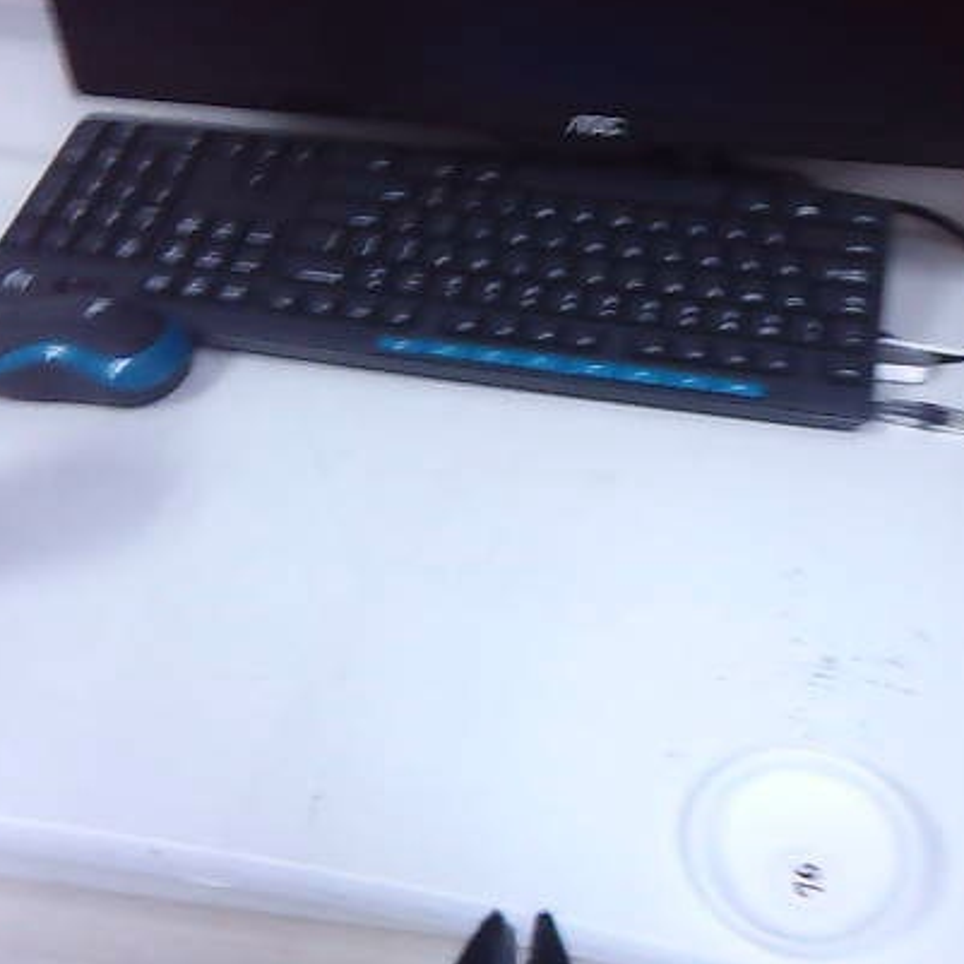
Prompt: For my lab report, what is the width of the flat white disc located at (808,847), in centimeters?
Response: 7.6 centimeters

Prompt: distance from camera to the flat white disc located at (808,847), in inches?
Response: 12.8 inches

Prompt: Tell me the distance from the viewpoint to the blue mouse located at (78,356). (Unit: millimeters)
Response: 472 millimeters

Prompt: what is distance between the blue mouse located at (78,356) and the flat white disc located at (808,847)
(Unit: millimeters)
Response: 364 millimeters

